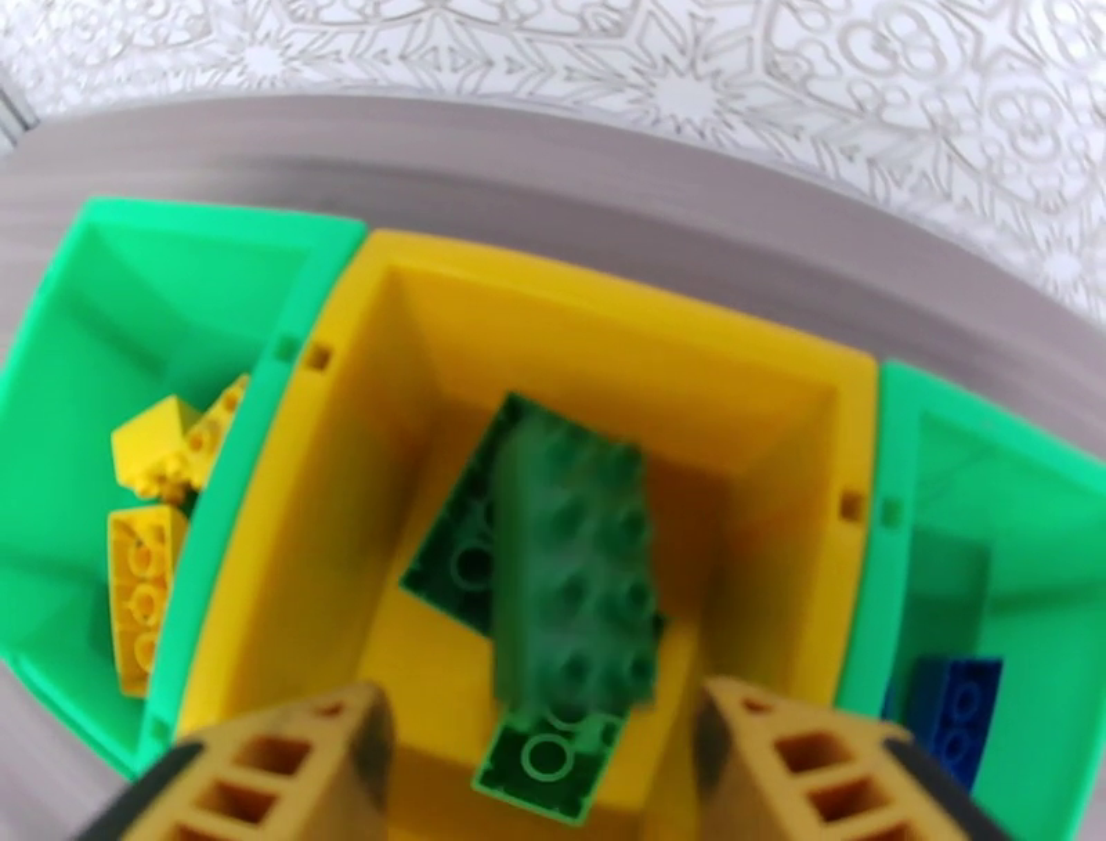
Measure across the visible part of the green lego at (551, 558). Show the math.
Real size ≈ 3.8 cm
Edges: (495, 558), (649, 558)
Apparent size = 649 − 495 = 154 px
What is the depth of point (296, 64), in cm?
25.8
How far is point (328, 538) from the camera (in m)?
0.125
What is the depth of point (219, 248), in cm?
12.9
